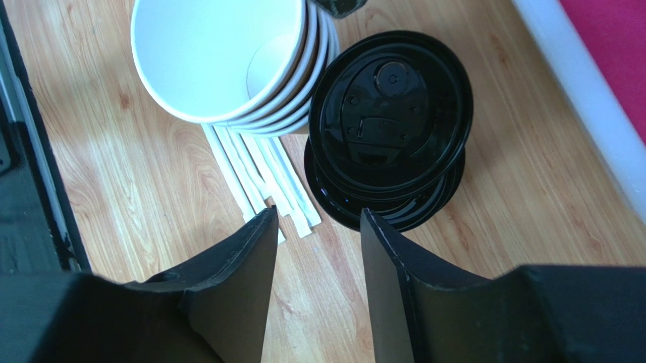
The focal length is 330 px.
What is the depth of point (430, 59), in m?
0.167
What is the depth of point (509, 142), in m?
0.238
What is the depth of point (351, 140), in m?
0.192
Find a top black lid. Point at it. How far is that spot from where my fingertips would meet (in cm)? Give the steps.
Where the fingertips would meet: at (317, 217), depth ≈ 14.9 cm
Top black lid: at (391, 109), depth ≈ 18.7 cm
Forward = object depth - fingertip depth = 18.7 - 14.9 = 3.8 cm
Right of the fingertips ≈ 4.2 cm
Down from the fingertips ≈ -5.8 cm
Straight-line distance = √(forward² + right² + down²) = √(3.8² + 4.2² + (-5.8)²) = 8.1 cm
